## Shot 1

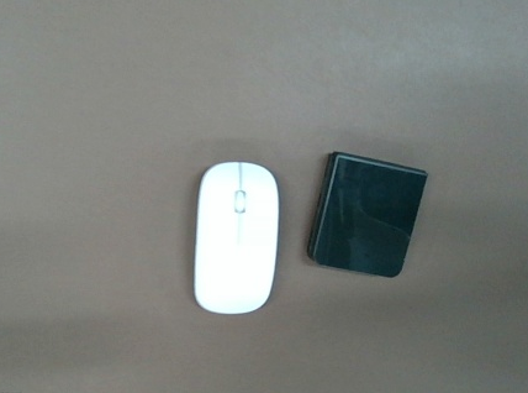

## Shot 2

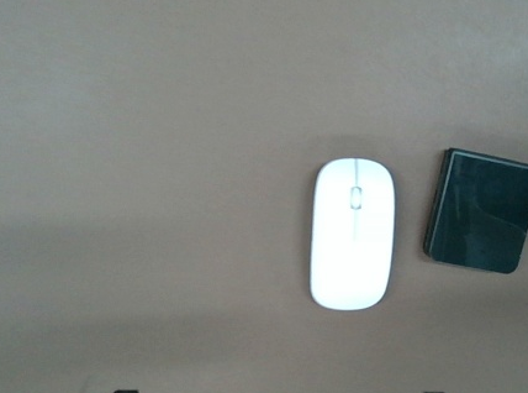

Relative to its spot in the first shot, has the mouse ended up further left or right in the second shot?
right
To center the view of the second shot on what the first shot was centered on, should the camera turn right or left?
right
